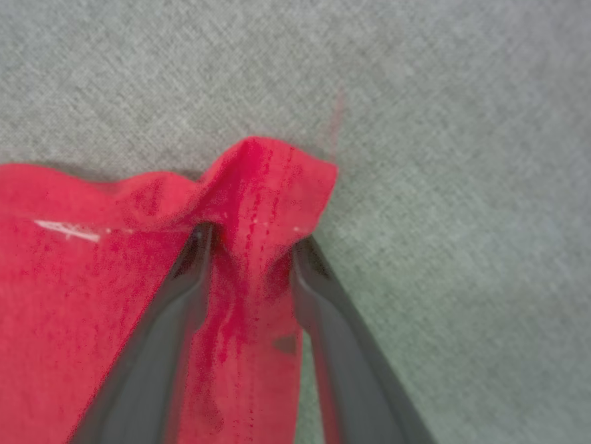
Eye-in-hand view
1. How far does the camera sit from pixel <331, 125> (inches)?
Its depth is about 3.6in.
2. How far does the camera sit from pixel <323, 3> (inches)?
Its depth is about 3.3in.
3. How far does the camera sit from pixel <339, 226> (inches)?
Its depth is about 3.8in.
